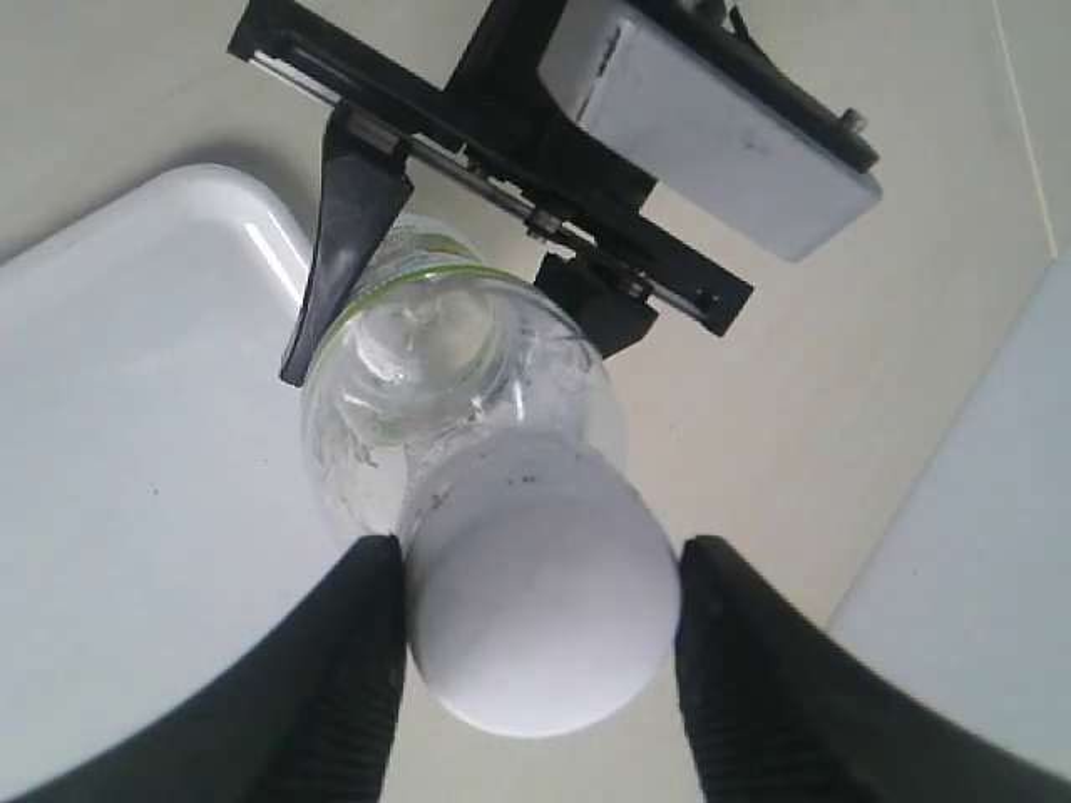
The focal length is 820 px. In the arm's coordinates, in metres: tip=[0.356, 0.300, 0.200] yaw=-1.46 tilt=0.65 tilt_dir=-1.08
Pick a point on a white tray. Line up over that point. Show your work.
White tray: pixel (158, 551)
Going straight down, the gripper lands at: (544, 602)
Error right in the picture ~ -0.005 m
Error up in the picture ~ -0.057 m, ignoring height (the point only appears above the landing spot because of the viewpoint)
Picture right, in the arm's axes = (cos(yaw), sin(yaw)) = (cos(-1.46), sin(-1.46)) = (0.111, -0.994)
Picture up, in the arm's axes = (-sin(yaw), cos(yaw)) = (0.994, 0.111)
Move = error right * picture right + error up * picture up = -0.005 * (0.111, -0.994) + (-0.057) * (0.994, 0.111) = (-0.057, -0.001) m
Goal = tip + move = (0.356, 0.300) + (-0.057, -0.001) = (0.299, 0.299) m
Length of the move = sqrt((-0.057)**2 + (-0.001)**2) = 0.057 m
Lined up to begin with (within 0.02 m)? 0.057 >= 0.02, so no
